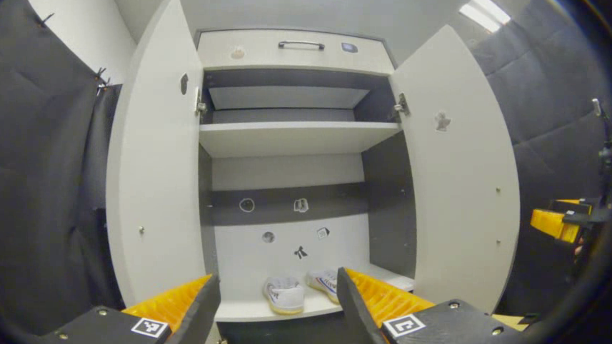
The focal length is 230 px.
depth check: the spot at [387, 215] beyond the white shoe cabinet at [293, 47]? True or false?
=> True
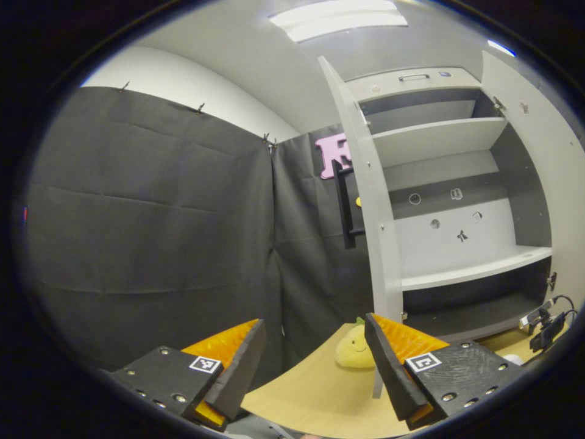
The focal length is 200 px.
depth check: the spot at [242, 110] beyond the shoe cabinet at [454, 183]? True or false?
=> True
